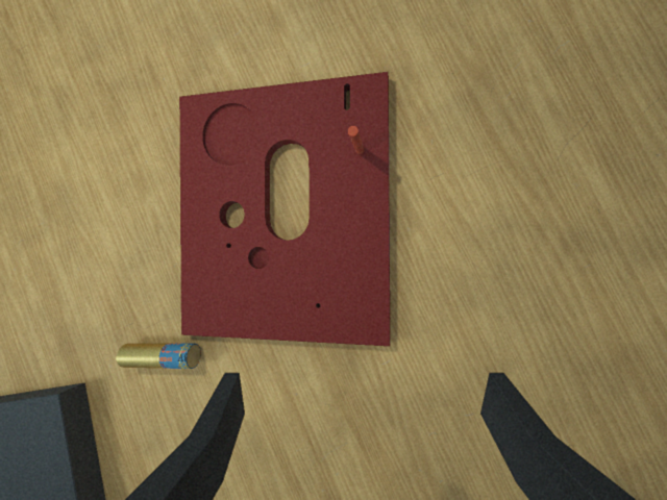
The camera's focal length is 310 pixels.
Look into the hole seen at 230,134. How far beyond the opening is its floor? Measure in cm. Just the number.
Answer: 0.3
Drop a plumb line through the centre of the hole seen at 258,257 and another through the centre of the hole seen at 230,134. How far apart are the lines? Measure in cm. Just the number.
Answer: 10.7
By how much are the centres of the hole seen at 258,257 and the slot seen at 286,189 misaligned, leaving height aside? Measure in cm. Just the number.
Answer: 6.1
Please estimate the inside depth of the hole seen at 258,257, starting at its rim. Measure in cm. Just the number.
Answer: 0.6
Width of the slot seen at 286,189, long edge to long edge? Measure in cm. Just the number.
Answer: 3.8
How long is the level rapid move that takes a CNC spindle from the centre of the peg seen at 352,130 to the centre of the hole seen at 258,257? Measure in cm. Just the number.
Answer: 11.9
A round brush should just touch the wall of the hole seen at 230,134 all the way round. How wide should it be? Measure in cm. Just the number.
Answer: 5.3
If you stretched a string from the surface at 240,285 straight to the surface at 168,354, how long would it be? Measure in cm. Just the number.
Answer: 8.6
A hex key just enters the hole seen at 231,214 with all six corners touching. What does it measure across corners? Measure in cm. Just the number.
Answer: 2.3
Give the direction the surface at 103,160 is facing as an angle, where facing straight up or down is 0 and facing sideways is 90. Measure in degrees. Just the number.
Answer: 0
